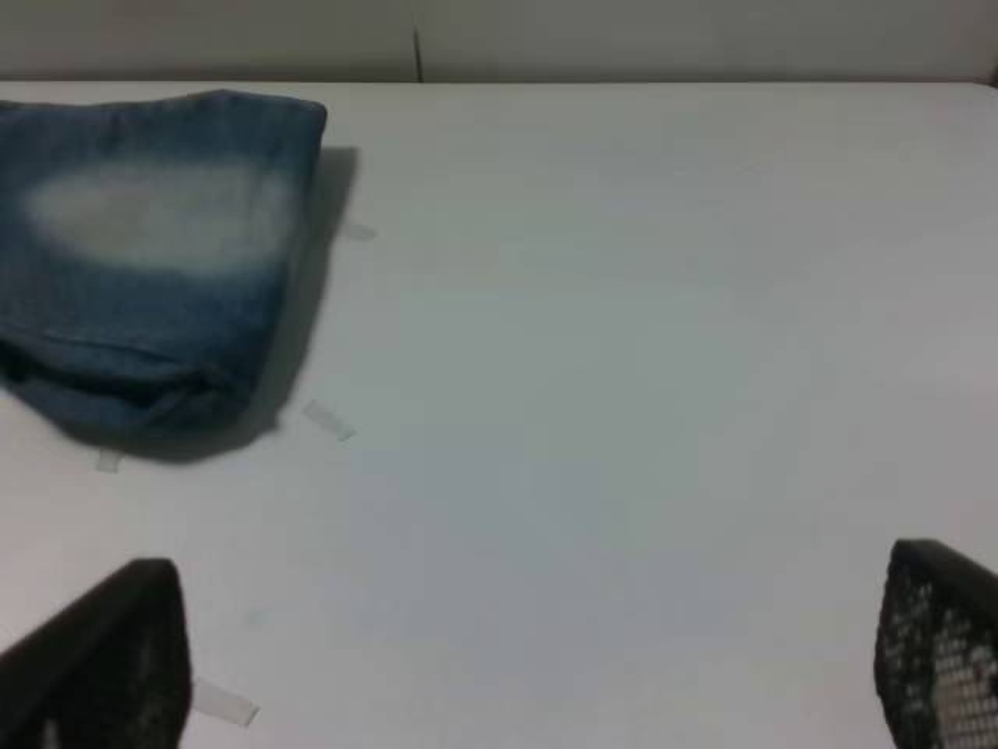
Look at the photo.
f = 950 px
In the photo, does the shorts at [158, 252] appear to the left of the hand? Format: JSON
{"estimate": true}
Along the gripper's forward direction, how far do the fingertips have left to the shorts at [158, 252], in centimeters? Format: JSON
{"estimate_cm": 39.6}
